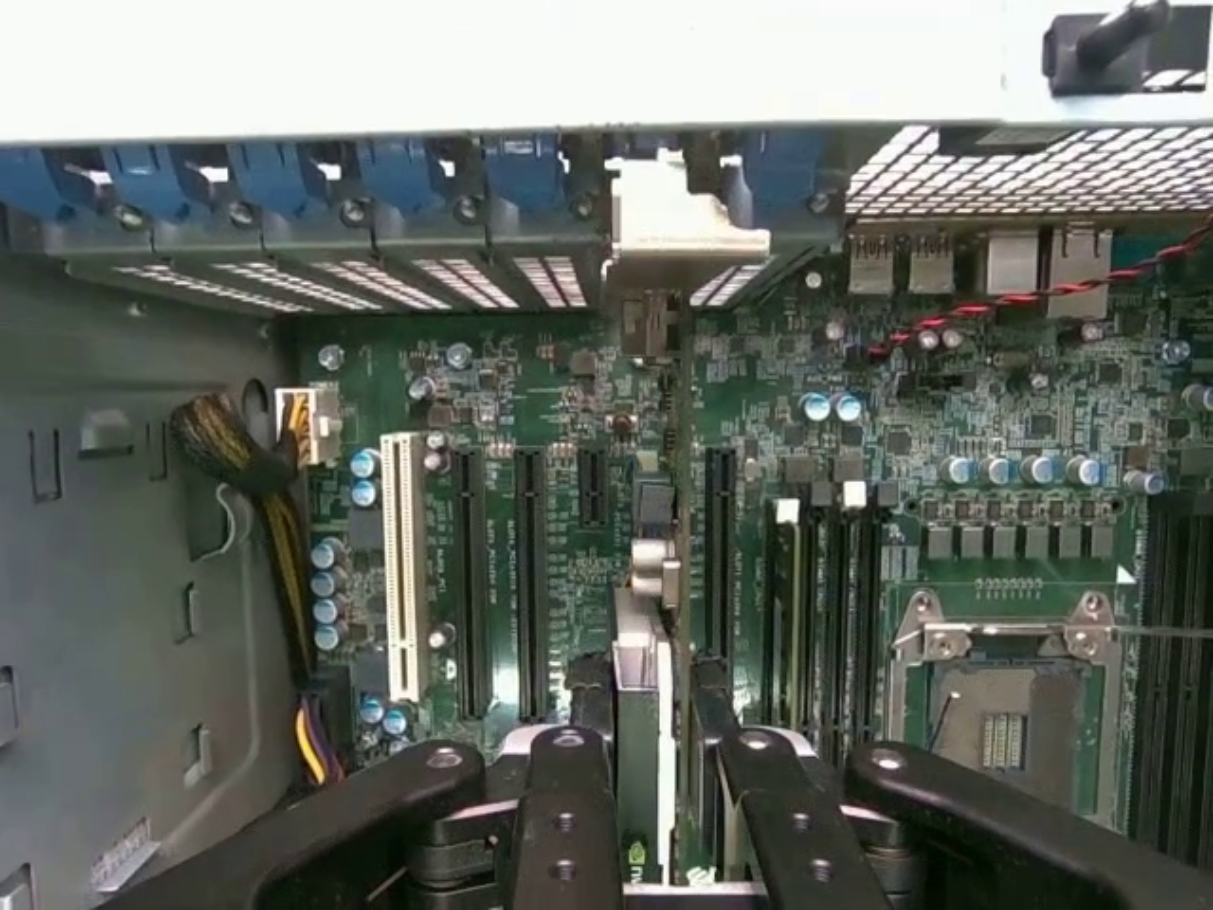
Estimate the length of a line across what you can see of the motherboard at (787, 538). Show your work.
Real size ≈ 28.4 cm
Endpoints: (313, 538), (1185, 538)
Apparent size = 1185 − 313 = 872 px
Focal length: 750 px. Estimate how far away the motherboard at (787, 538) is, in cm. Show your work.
Depth = focal length × real size / apparent size = 750 × 28.4 / 872 = 24.4 cm
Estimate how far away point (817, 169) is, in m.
0.123
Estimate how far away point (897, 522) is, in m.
0.242
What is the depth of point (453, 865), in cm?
9.5
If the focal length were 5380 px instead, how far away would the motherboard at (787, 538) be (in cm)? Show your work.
Depth = focal length × real size / apparent size = 5380 × 28.4 / 872 = 175.2 cm
